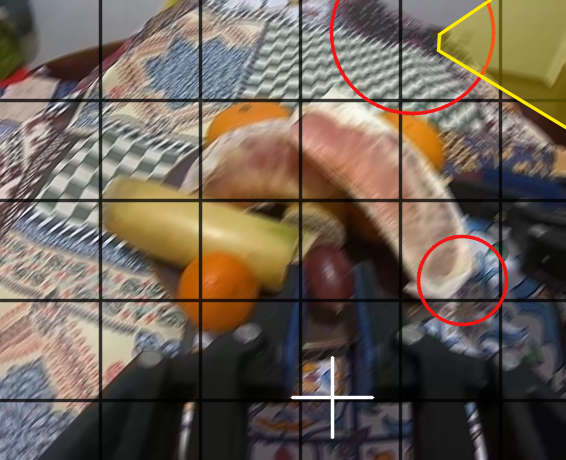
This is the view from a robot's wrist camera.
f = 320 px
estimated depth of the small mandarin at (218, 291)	121 millimeters
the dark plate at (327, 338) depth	132 millimeters
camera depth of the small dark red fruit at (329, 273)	126 millimeters
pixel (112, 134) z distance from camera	237 millimeters
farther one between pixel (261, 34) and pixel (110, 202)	pixel (261, 34)
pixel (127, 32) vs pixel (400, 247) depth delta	951 millimeters
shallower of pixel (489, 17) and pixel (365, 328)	pixel (365, 328)
